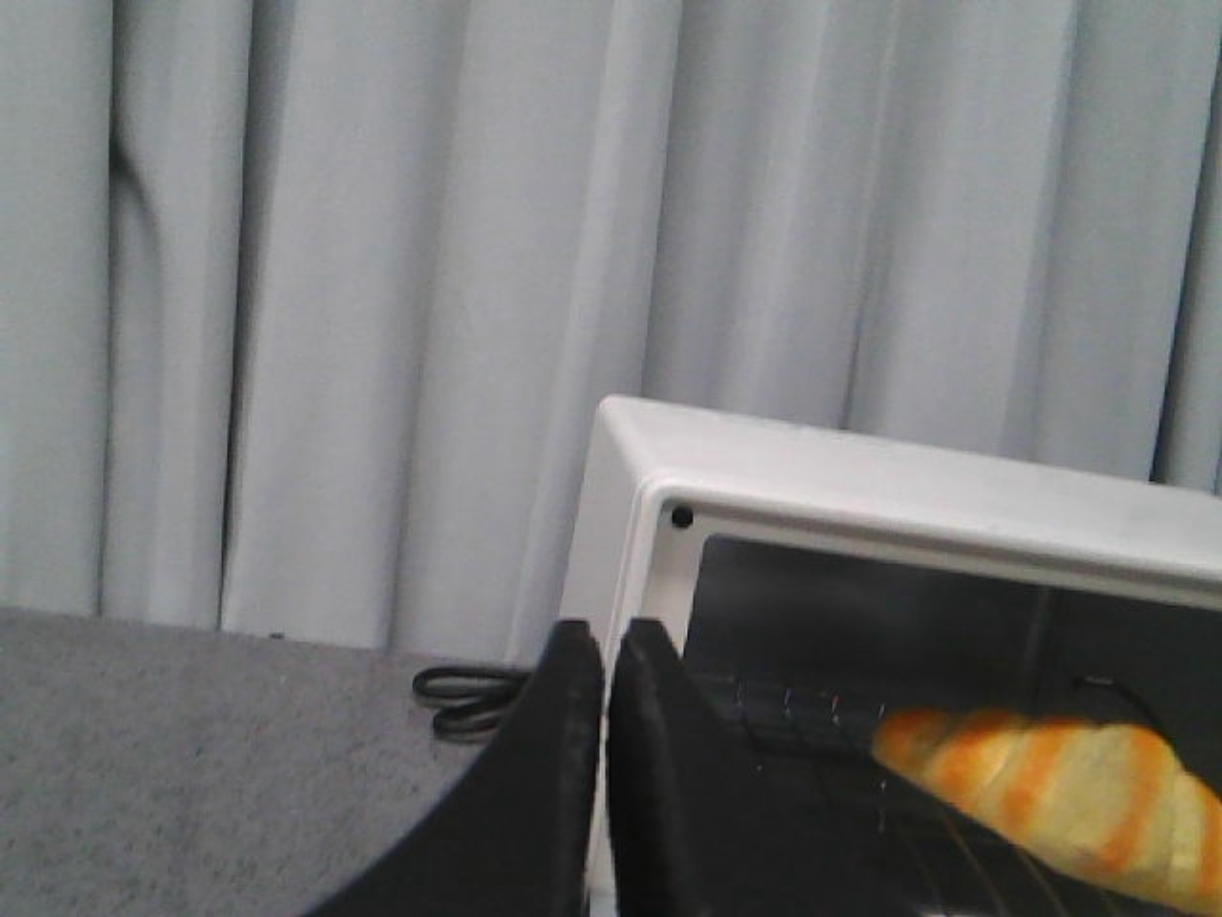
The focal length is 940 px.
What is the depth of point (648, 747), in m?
0.083
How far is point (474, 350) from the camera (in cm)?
60.9
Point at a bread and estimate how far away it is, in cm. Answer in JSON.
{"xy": [1060, 805], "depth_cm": 34.8}
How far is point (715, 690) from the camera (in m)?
0.493
